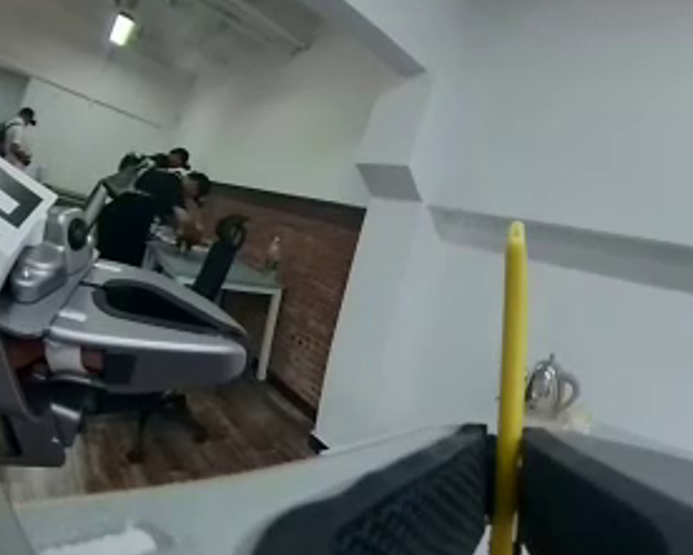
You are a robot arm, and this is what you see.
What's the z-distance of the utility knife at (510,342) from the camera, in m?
0.10 m
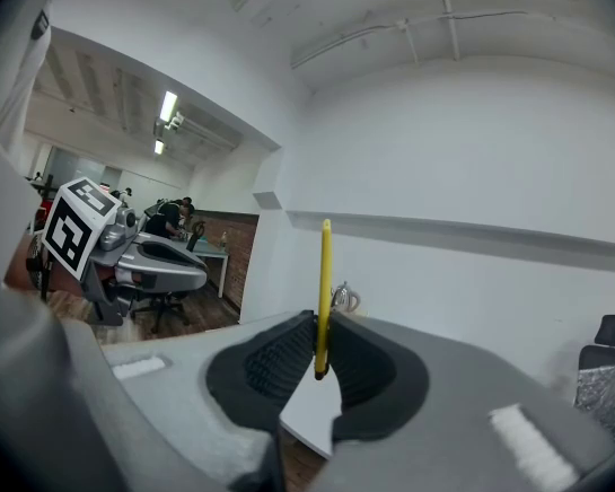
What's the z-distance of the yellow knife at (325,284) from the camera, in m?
0.11 m
